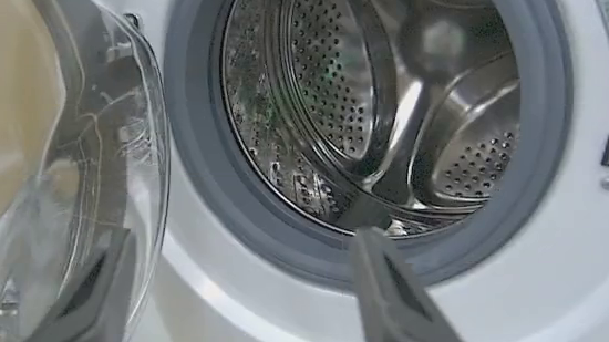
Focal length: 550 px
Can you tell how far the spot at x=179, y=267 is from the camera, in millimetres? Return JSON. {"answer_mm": 571}
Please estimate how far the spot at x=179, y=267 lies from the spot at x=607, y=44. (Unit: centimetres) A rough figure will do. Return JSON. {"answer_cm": 42}
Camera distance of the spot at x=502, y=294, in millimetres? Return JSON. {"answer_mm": 432}
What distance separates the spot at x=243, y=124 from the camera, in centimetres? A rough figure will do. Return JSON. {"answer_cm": 59}
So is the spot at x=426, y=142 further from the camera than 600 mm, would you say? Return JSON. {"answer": true}
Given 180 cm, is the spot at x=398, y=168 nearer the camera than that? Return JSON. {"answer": true}
